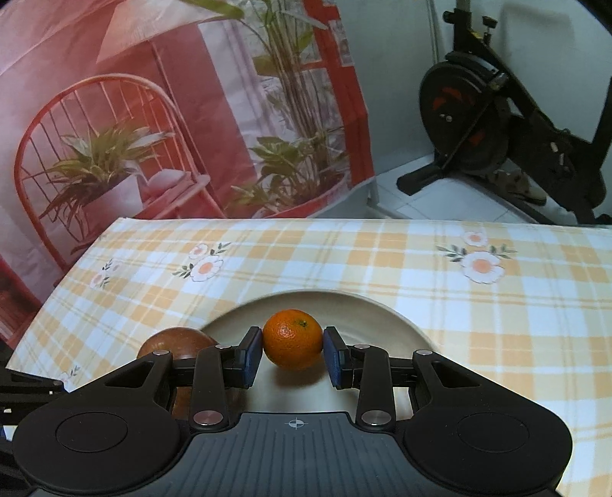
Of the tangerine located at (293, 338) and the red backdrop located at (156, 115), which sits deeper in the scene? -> The red backdrop is deeper.
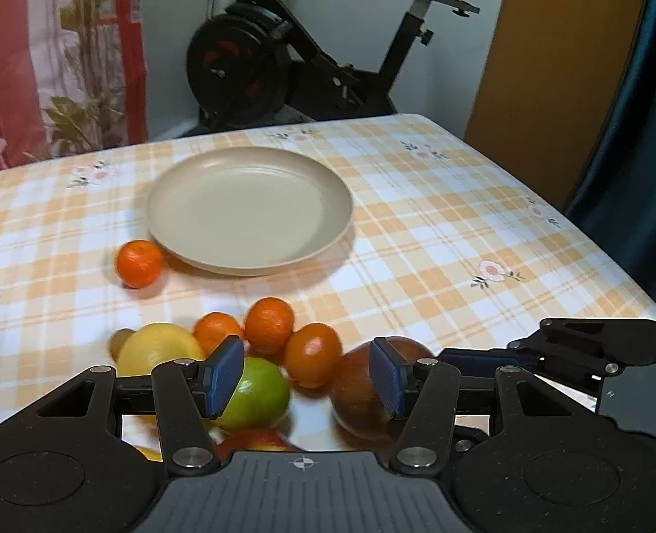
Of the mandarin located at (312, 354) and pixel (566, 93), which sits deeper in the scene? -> Pixel (566, 93) is deeper.
